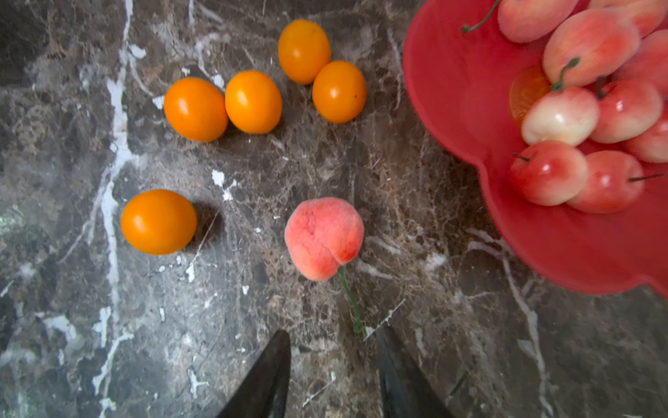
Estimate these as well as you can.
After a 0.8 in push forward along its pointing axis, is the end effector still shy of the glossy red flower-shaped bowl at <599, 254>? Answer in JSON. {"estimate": true}
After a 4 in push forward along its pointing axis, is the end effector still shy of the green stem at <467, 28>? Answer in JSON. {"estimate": true}
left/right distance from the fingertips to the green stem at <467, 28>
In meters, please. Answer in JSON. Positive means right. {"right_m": 0.091}
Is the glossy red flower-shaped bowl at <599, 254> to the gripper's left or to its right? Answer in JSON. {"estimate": "right"}
